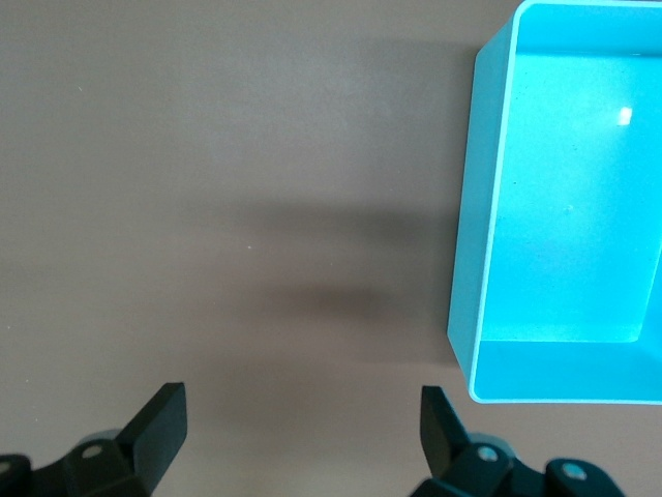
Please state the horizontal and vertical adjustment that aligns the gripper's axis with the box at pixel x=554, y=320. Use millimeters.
Right 259 mm, down 50 mm.
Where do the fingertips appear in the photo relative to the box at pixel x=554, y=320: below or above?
Below.
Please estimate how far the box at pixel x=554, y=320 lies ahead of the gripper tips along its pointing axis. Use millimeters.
271 mm.
